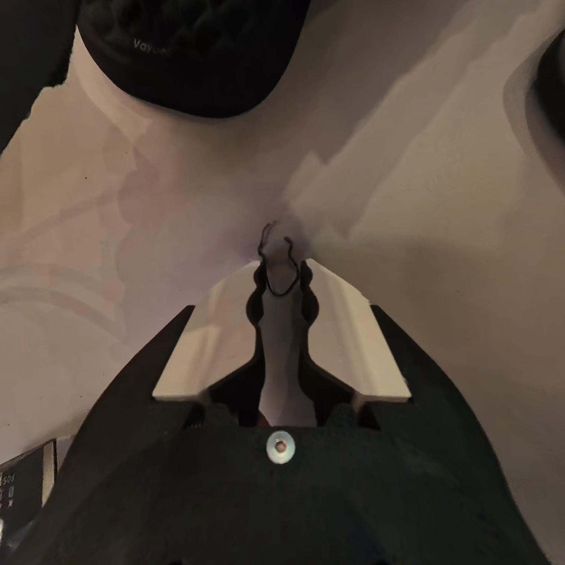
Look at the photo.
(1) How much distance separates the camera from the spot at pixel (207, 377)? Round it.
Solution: Looks like 7 cm.
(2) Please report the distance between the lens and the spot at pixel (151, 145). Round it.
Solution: Looks like 15 cm.
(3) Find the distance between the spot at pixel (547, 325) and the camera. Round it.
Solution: About 14 cm.
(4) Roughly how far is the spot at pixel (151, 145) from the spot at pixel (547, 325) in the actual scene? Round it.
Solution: approx 26 cm
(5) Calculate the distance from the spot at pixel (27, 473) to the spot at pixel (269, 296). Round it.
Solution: They're about 17 cm apart.
